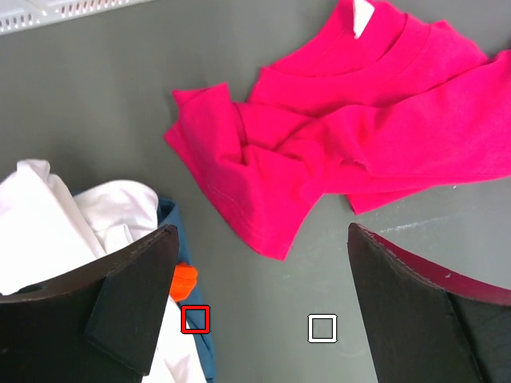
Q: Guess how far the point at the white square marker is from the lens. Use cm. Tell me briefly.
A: That's 31.9 centimetres.
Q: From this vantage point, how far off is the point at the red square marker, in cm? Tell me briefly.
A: The point at the red square marker sits about 29.3 centimetres away.
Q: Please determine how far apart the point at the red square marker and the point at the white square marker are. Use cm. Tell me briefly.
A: Straight line: 12.9 centimetres.
